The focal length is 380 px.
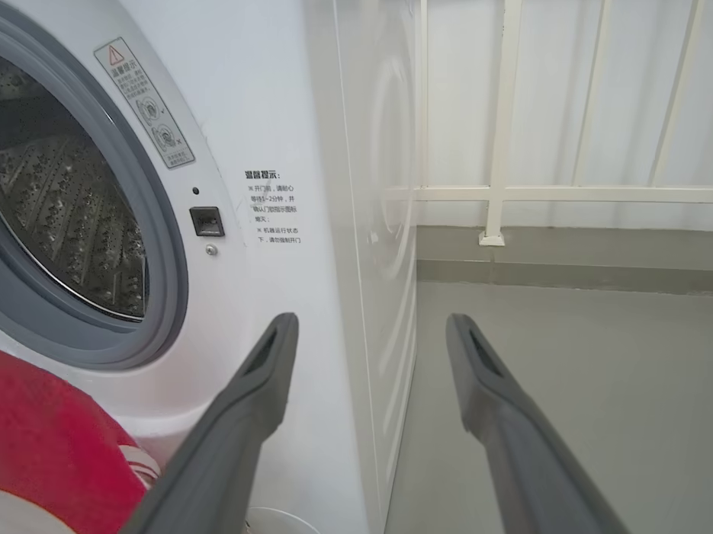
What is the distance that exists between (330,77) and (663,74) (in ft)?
4.067

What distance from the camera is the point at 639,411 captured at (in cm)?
65.1

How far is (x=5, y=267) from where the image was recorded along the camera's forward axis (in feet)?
1.457

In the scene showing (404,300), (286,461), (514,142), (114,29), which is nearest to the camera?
(114,29)

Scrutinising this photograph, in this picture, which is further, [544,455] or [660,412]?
[660,412]

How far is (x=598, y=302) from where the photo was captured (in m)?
0.981

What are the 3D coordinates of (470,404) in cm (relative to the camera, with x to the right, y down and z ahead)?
(2.6, 3.2, 8.5)

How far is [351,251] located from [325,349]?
0.077 metres

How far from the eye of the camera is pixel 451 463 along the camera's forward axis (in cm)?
59.4

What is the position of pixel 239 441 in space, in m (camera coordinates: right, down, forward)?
(-0.022, 0.033, 0.067)

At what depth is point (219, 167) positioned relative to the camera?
236 mm

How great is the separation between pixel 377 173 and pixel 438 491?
0.491 metres

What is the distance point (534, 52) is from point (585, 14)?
0.474 feet

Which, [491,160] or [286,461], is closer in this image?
[286,461]

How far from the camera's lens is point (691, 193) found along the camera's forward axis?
3.376ft

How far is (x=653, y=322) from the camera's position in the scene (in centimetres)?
88.3

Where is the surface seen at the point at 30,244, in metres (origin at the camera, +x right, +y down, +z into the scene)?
(-0.428, -0.030, 0.485)

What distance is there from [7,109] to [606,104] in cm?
133.8

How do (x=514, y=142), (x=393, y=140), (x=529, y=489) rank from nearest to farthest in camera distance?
(x=529, y=489), (x=393, y=140), (x=514, y=142)

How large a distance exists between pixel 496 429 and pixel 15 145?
2.309 ft

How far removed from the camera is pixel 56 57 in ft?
0.828

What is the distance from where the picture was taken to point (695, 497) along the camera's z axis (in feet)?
1.646

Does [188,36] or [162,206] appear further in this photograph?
[162,206]
